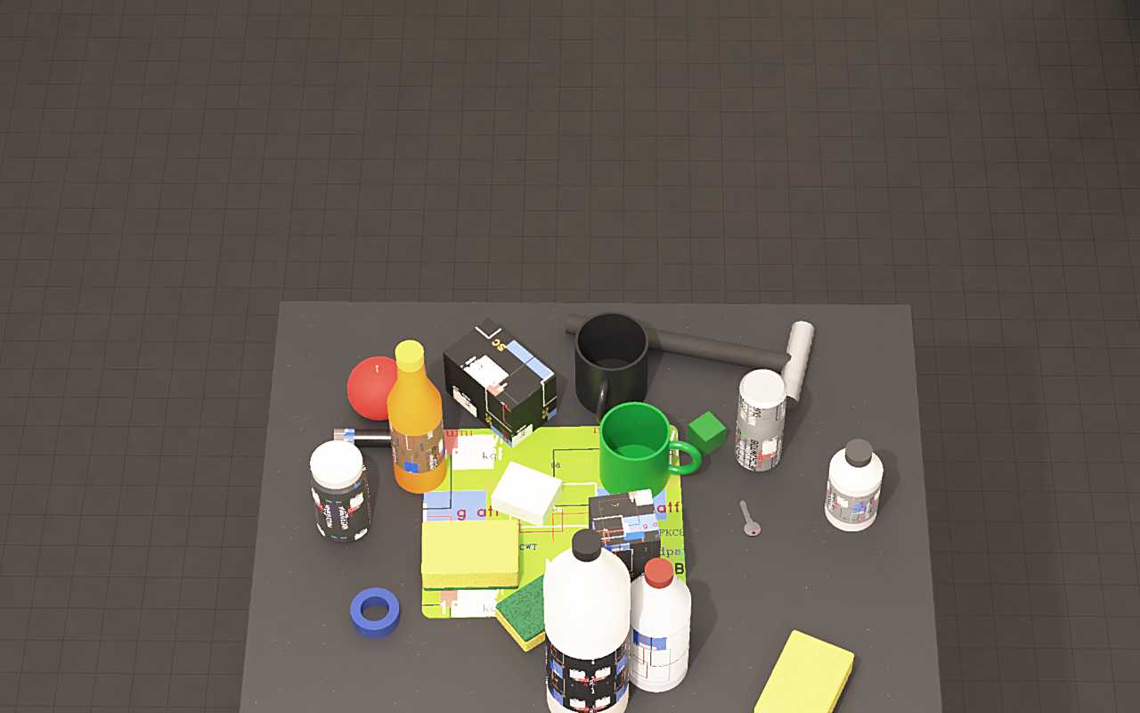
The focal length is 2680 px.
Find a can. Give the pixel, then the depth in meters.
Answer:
[761,420], 2.989 meters

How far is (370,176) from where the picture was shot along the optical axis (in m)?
4.430

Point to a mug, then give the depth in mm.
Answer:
(639, 450), 3087 mm

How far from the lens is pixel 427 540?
297.6 cm

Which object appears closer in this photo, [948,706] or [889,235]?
[948,706]

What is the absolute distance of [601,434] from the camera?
3.003m

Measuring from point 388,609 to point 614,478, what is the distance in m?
0.293

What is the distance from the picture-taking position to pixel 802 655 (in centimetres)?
288.7

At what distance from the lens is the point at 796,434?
3106 mm

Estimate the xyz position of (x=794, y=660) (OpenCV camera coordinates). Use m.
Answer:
(0.242, 0.327, 2.883)

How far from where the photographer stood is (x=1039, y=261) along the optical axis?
14.145 feet

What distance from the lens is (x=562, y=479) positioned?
3.069m

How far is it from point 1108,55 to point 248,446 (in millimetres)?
1621

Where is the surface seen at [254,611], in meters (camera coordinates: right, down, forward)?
(-0.350, 0.282, 2.971)

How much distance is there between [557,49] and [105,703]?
55.93 inches

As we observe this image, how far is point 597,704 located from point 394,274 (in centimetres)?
158.7

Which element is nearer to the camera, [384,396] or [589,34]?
[384,396]

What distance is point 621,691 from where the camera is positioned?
2844 millimetres

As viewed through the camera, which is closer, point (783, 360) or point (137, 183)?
point (783, 360)
